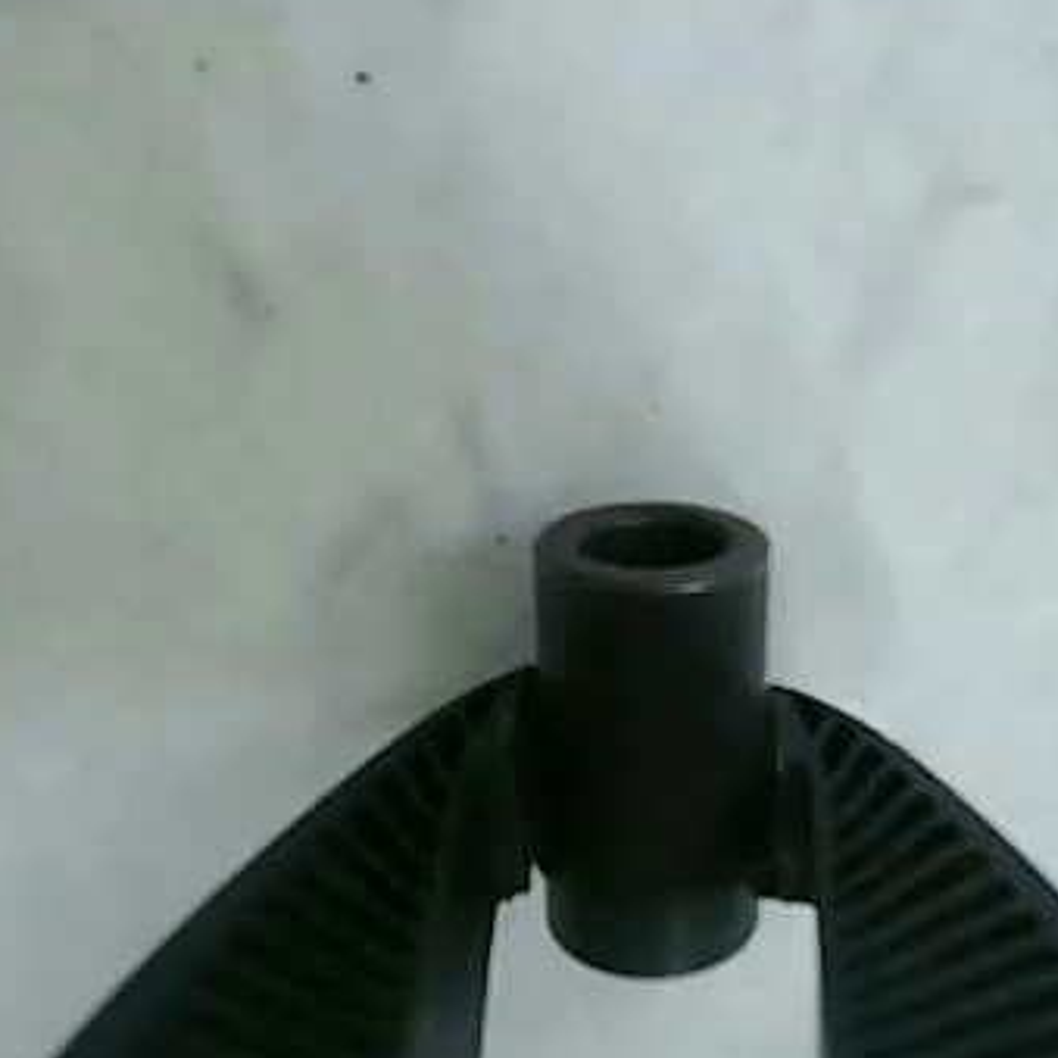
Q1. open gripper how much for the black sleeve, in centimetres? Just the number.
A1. 2.1

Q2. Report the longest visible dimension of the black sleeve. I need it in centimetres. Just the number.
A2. 4.3

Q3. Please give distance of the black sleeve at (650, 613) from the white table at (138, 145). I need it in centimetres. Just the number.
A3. 6.5

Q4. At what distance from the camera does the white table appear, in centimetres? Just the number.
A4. 12.9

